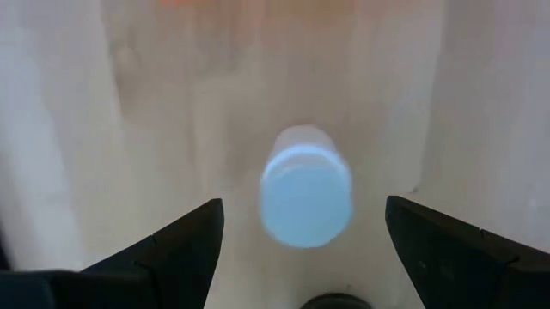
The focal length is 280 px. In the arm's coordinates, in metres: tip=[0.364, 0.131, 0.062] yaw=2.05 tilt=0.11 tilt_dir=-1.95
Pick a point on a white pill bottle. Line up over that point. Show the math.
White pill bottle: pixel (306, 185)
Spot straight below the gripper: (303, 206)
Error right in the image ≈ 0.000 m
Error up in the image ≈ 0.013 m
Image right, in the arm's axes = (cos(yaw), sin(yaw)) = (cos(2.05), sin(2.05)) = (-0.461, 0.887)
Image up, in the arm's axes = (-sin(yaw), cos(yaw)) = (-0.887, -0.461)
Move = error right · image right + error up · image up = 0.000 · (-0.461, 0.887) + 0.013 · (-0.887, -0.461) = (-0.012, -0.006) m
New position = tip + move = (0.364, 0.131) + (-0.012, -0.006) = (0.352, 0.125) m
Distance to move = √((-0.012)² + (-0.006)²) = 0.013 m
Lined up before the move (within 0.02 m)? 0.013 < 0.02, so yes
